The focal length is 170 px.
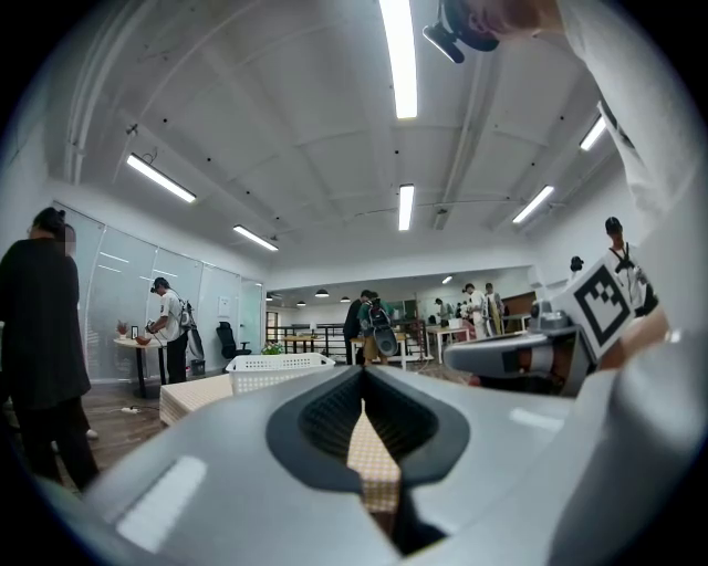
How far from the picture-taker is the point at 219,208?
283.7 cm

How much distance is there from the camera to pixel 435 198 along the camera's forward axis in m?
3.114

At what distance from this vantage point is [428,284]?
16.486ft

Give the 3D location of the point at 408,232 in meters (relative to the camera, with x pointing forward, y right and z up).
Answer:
(4.156, 1.349, 1.311)

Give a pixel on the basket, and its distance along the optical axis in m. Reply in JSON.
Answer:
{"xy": [278, 371], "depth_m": 0.418}

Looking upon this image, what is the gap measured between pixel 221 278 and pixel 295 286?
6.205 feet

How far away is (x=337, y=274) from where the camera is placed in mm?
4302

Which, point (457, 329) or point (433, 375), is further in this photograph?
point (457, 329)

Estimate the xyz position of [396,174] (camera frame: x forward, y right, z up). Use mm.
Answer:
(2594, 695, 1916)

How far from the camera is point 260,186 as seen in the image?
2689 mm

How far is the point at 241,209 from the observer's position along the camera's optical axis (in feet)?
10.006

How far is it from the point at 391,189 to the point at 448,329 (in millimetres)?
3149

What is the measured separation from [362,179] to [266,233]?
9.333ft

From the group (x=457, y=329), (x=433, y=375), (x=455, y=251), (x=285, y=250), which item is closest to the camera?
(x=433, y=375)

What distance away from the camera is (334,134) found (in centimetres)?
191.2

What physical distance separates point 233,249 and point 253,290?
1.242 m

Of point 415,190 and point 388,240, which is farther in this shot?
point 388,240

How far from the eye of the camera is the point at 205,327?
2.669m
